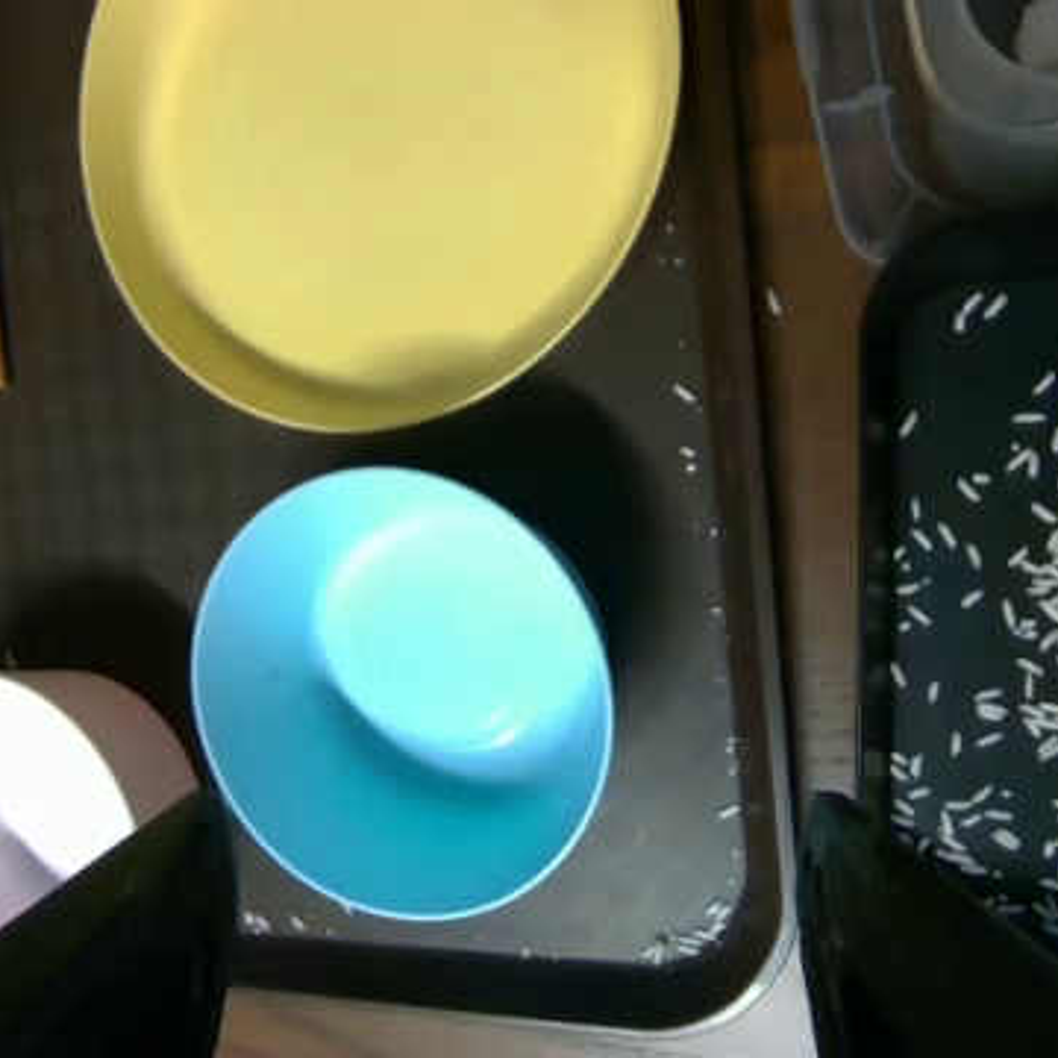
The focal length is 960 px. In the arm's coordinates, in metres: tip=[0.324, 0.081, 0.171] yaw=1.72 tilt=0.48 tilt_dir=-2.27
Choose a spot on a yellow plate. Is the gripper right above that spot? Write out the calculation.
Yellow plate: at (374, 163)
Going straight down, the gripper lands at: (719, 609)
Gap right in the picture ~ -0.100 m
Gap up in the picture ~ 0.127 m
Picture right, in the arm's axes = (cos(yaw), sin(yaw)) = (cos(1.72), sin(1.72)) = (-0.149, 0.989)
Picture up, in the arm's axes = (-sin(yaw), cos(yaw)) = (-0.989, -0.149)
Move = gap right * picture right + gap up * picture up = -0.100 * (-0.149, 0.989) + 0.127 * (-0.989, -0.149) = (-0.111, -0.118) m
Target = tip + move = (0.324, 0.081) + (-0.111, -0.118) = (0.213, -0.037) m
Length of the move = sqrt((-0.111)**2 + (-0.118)**2) = 0.162 m
Lined up (within 0.02 m)? 0.162 >= 0.02, so no
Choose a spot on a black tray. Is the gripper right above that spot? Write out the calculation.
Black tray: at (86, 480)
Going straight down, the gripper lands at: (719, 609)
Gap right in the picture ~ -0.215 m
Gap up in the picture ~ 0.033 m
Picture right, in the arm's axes = (cos(yaw), sin(yaw)) = (cos(1.72), sin(1.72)) = (-0.149, 0.989)
Picture up, in the arm's axes = (-sin(yaw), cos(yaw)) = (-0.989, -0.149)
Move = gap right * picture right + gap up * picture up = -0.215 * (-0.149, 0.989) + 0.033 * (-0.989, -0.149) = (-0.001, -0.218) m
Target = tip + move = (0.324, 0.081) + (-0.001, -0.218) = (0.323, -0.137) m
Length of the move = sqrt((-0.001)**2 + (-0.218)**2) = 0.218 m
Lined up (within 0.02 m)? 0.218 >= 0.02, so no
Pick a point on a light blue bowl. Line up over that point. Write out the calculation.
Light blue bowl: at (401, 659)
Going straight down, the gripper lands at: (719, 609)
Gap right in the picture ~ -0.095 m
Gap up in the picture ~ -0.021 m
Picture right, in the arm's axes = (cos(yaw), sin(yaw)) = (cos(1.72), sin(1.72)) = (-0.149, 0.989)
Picture up, in the arm's axes = (-sin(yaw), cos(yaw)) = (-0.989, -0.149)
Move = gap right * picture right + gap up * picture up = -0.095 * (-0.149, 0.989) + (-0.021) * (-0.989, -0.149) = (0.035, -0.091) m
Target = tip + move = (0.324, 0.081) + (0.035, -0.091) = (0.359, -0.010) m
Length of the move = sqrt(0.035**2 + (-0.091)**2) = 0.097 m
Lined up before moving (within 0.02 m)? 0.097 >= 0.02, so no
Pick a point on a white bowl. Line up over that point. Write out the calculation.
White bowl: at (27, 762)
Going straight down, the gripper lands at: (719, 609)
Gap right in the picture ~ -0.242 m
Gap up in the picture ~ -0.069 m
Picture right, in the arm's axes = (cos(yaw), sin(yaw)) = (cos(1.72), sin(1.72)) = (-0.149, 0.989)
Picture up, in the arm's axes = (-sin(yaw), cos(yaw)) = (-0.989, -0.149)
Move = gap right * picture right + gap up * picture up = -0.242 * (-0.149, 0.989) + (-0.069) * (-0.989, -0.149) = (0.104, -0.229) m
Target = tip + move = (0.324, 0.081) + (0.104, -0.229) = (0.428, -0.148) m
Length of the move = sqrt(0.104**2 + (-0.229)**2) = 0.252 m
Lined up before moving (within 0.02 m)? 0.252 >= 0.02, so no
